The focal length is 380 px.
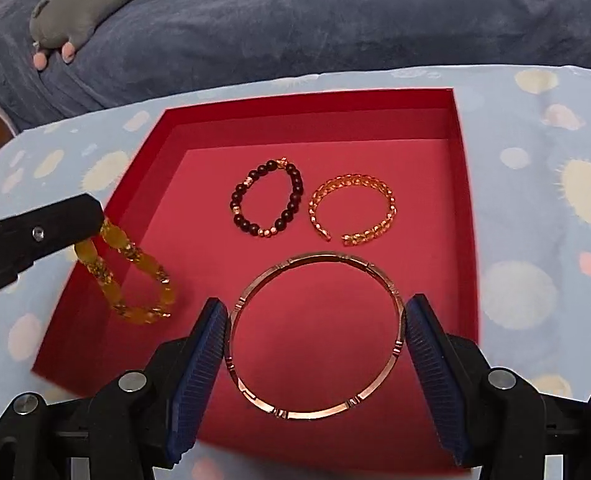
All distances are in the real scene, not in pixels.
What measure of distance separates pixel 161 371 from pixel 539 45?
0.84m

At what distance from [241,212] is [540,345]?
0.721 feet

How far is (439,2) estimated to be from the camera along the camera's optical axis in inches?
23.75

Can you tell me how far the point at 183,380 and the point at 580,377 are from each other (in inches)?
7.75

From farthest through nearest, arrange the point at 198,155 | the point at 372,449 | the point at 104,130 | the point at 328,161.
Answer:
the point at 104,130
the point at 198,155
the point at 328,161
the point at 372,449

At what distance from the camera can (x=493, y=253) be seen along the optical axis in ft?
0.71

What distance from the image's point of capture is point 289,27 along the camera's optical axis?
0.70 m

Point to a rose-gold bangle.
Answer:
(316, 335)

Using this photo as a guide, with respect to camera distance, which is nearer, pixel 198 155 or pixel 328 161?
pixel 328 161

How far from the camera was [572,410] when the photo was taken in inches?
2.61

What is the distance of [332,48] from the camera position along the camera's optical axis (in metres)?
0.71

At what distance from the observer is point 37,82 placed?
34.75 inches

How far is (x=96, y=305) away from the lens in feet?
0.81

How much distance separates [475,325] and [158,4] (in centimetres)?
109.1

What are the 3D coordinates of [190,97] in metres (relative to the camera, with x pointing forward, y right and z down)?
(0.418, -0.125, -0.165)

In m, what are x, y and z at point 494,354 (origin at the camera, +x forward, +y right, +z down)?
(0.181, 0.105, 0.063)

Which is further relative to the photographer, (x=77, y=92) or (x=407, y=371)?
(x=77, y=92)

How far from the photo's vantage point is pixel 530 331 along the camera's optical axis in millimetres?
181

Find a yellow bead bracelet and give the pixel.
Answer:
[128, 275]
